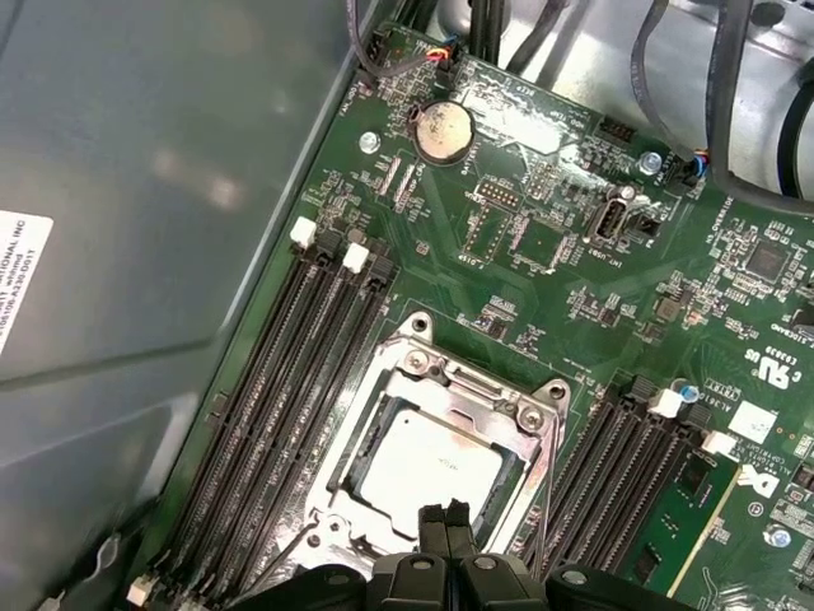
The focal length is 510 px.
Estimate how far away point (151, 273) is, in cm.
12.9
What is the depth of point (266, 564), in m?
0.20
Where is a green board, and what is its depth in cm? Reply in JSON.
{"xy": [536, 302], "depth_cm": 18.3}
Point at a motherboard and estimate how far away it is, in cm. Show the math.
Position in the image: (513, 315)
Endpoints: (472, 514), (473, 58)
Apparent size = √((473 − 472)² + (514 − 58)²) = 456 px
Physical size ≈ 16.4 cm
Distance = focal length × physical size / apparent size = 510 × 16.4 / 456 = 18.3 cm
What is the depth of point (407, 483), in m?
0.18
